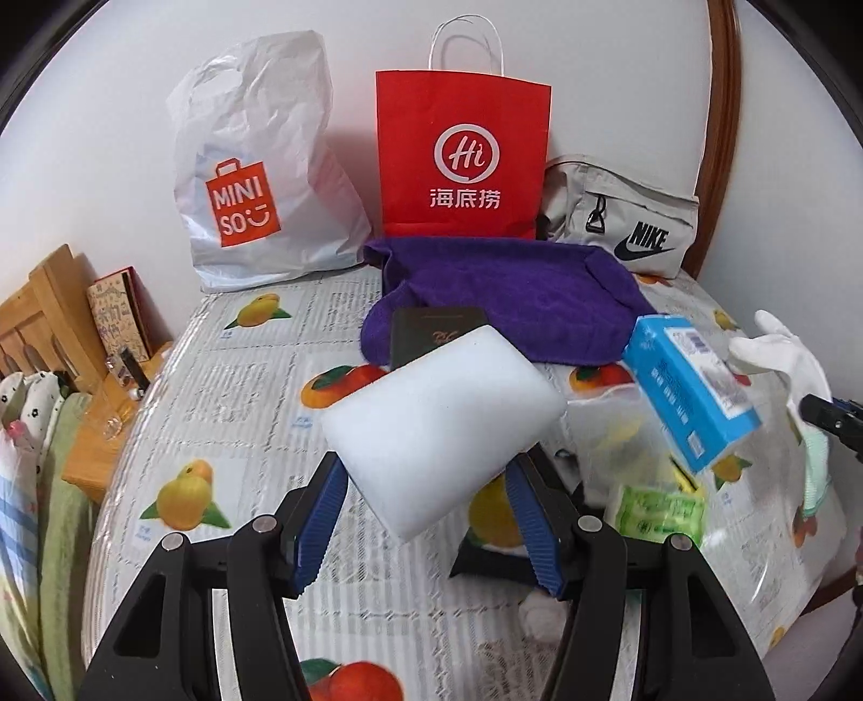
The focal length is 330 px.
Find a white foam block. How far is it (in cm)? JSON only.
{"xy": [430, 432], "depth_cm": 10.5}
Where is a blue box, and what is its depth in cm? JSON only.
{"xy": [690, 387], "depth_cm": 22.2}
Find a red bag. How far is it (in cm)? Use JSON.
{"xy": [463, 142], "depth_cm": 34.7}
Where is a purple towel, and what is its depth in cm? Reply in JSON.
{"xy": [567, 305], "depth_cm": 38.2}
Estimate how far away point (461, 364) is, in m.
0.122
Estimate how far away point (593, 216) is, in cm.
42.8
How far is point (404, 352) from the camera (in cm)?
22.8
